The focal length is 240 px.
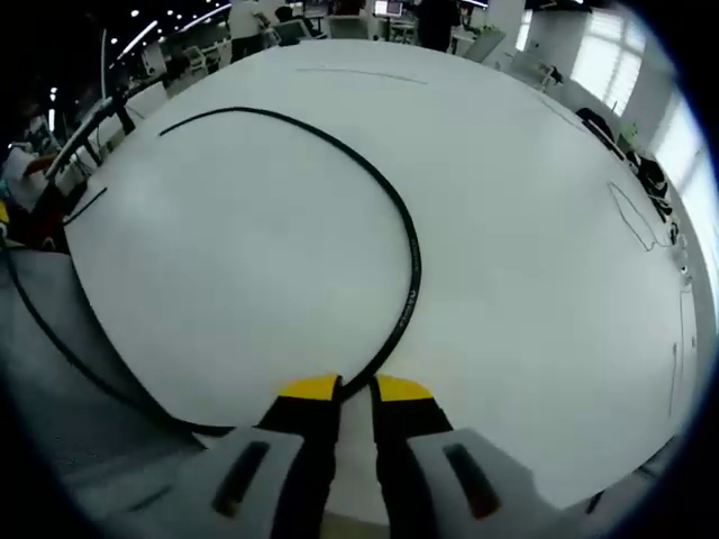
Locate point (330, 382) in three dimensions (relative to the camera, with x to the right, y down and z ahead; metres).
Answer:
(-0.013, 0.049, 0.097)

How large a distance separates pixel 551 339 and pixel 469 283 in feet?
0.290

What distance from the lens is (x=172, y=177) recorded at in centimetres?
21.9

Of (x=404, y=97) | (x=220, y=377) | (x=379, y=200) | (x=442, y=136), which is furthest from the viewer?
(x=404, y=97)

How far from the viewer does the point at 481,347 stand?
13.7 cm

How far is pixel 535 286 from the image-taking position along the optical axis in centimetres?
15.7

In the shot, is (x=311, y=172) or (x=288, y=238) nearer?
(x=288, y=238)

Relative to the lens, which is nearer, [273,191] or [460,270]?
[460,270]

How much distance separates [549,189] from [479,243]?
173 mm

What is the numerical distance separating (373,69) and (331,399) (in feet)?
1.928

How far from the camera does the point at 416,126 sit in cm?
25.2

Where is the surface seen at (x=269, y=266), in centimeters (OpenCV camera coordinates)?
(-6.5, -0.4, 16.2)

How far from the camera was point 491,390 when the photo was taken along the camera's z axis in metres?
0.124

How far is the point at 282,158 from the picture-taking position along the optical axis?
0.218 meters

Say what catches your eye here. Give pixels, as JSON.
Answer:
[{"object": "cable", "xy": [416, 270]}]

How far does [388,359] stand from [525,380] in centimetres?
10.3

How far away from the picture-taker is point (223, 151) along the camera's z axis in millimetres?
234

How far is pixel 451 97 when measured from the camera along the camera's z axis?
0.317m
